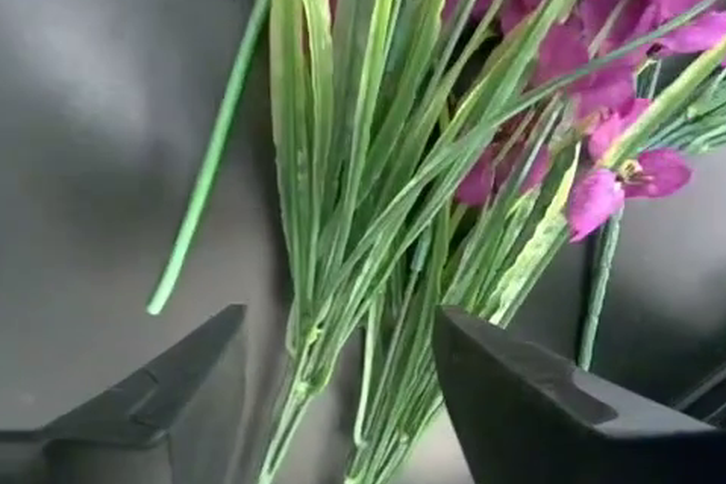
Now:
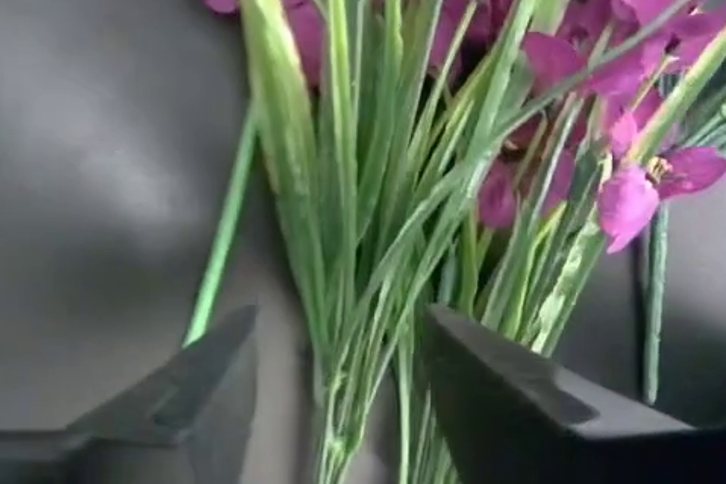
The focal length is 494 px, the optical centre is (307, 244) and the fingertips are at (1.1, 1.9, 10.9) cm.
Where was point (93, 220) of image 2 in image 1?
[85, 145]
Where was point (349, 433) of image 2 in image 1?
[314, 378]
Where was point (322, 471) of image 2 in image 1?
[284, 410]
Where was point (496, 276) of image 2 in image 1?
[464, 251]
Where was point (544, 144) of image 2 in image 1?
[529, 132]
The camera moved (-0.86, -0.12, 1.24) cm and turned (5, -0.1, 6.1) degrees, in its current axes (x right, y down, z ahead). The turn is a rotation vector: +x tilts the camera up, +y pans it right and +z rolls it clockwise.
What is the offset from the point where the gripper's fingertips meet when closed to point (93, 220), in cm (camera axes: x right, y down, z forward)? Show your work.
Same point in image 1: (85, 145)
Lens distortion: small
Without the rotation = (85, 145) rotated by (-5, 0.1, -6.1) degrees = (82, 213)
Disparity in x = 82 - 93 = -11 px
Pixels from centre = 82 - 307 = -225 px
Depth = (focal length * move right - pixels from centre * move ahead) / disparity = (494 * (-0.86) - (-225) * 1.24) / (-11) = (-424.84 - (-279)) / (-11) = -145.84 / (-11) = 13.3 cm
Right of the camera = (x - centre x) * depth / focal length = (93 - 307) * 13.3 / 494 = -5.8 cm
Down from the camera = (y - centre y) * depth / focal length = (220 - 244) * 13.3 / 494 = -0.6 cm
Offset = (right, down, depth) - fingertips = (-5.8, -0.6, 13.3) - (1.1, 1.9, 10.9) = (-6.9, -2.5, 2.4) cm
Is that point where the fingertips would close? no
